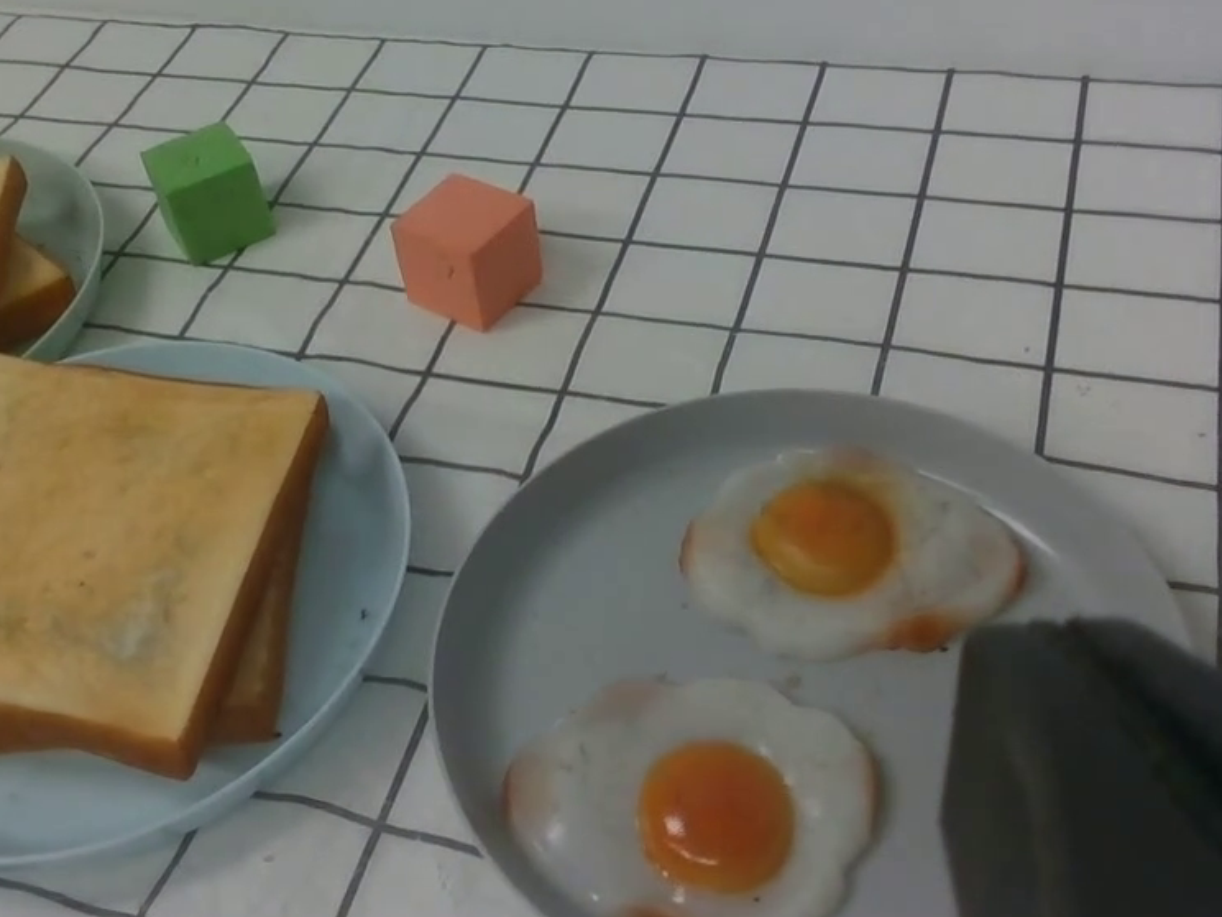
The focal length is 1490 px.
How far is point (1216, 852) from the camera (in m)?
0.084
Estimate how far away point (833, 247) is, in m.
0.518
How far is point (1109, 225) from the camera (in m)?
0.502
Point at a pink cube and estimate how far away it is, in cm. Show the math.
Position in the image: (467, 239)
Endpoints: (397, 218), (538, 281)
Size in the image = sqrt((538 - 397)^2 + (281 - 218)^2) = 154 px
True size: about 5.4 cm
Depth = focal length * true size / size in the image = 1490 * 5.4 / 154 = 52.2 cm
